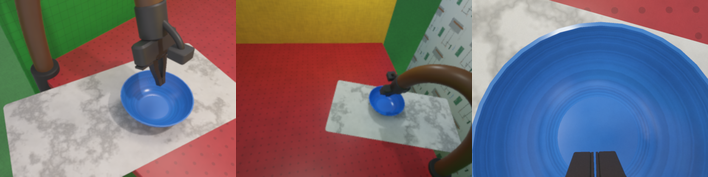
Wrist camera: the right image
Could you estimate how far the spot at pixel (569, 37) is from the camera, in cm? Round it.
about 14 cm

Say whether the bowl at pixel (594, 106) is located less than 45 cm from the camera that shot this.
yes

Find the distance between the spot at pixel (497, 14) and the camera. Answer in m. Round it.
about 0.20 m

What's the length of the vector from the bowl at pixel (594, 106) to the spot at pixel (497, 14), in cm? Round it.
about 14 cm

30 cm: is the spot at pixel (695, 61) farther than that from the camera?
no

